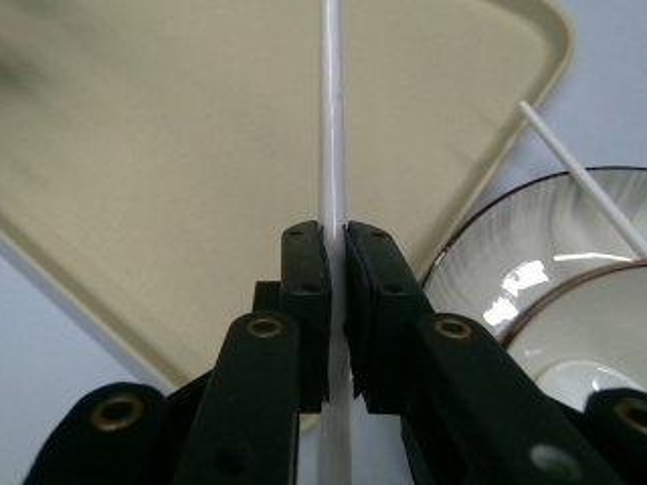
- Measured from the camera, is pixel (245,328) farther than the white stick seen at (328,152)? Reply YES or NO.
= NO.
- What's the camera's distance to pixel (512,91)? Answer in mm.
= 320
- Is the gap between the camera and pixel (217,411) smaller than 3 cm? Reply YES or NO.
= NO.
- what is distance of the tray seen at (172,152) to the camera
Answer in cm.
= 27.3
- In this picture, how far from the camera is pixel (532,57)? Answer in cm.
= 33.3
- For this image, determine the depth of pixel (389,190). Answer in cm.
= 28.4
